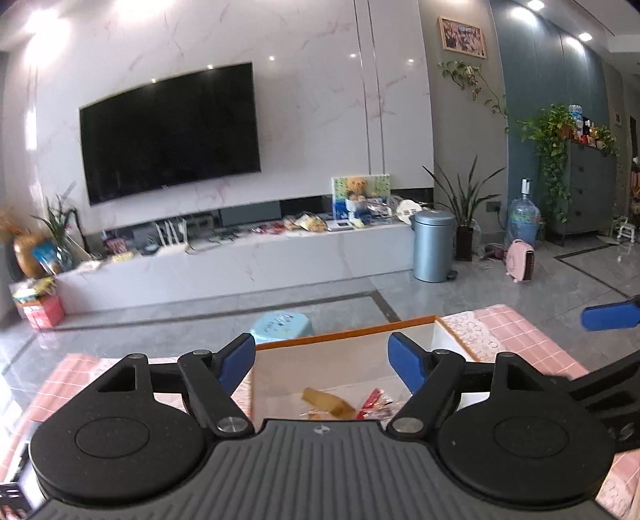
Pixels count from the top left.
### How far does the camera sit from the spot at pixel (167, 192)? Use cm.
166.8 cm

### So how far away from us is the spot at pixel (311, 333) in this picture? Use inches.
45.4 in

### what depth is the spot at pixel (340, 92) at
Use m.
1.625 m

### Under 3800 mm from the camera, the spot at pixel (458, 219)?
yes

